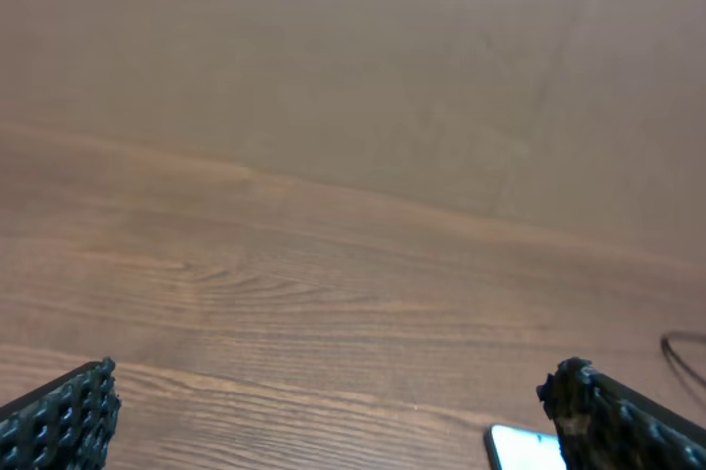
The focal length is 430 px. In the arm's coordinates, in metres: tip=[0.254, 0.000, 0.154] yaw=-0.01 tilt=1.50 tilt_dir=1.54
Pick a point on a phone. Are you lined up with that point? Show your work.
Phone: at (523, 449)
Spot straight below the gripper: below the image
Offset right in the image: about 0.180 m
Offset up in the image: about 0.112 m
Image right, in the arm's axes = (cos(yaw), sin(yaw)) = (cos(-0.01), sin(-0.01)) = (1.000, -0.010)
Image up, in the arm's axes = (-sin(yaw), cos(yaw)) = (0.010, 1.000)
Move = offset right * image right + offset up * image up = 0.180 * (1.000, -0.010) + 0.112 * (0.010, 1.000) = (0.181, 0.110) m
Goal = tip + move = (0.254, 0.000) + (0.181, 0.110) = (0.435, 0.110) m
Distance to move = sqrt(0.181^2 + 0.110^2) = 0.212 m
Lined up (within 0.02 m)? 0.212 >= 0.02, so no
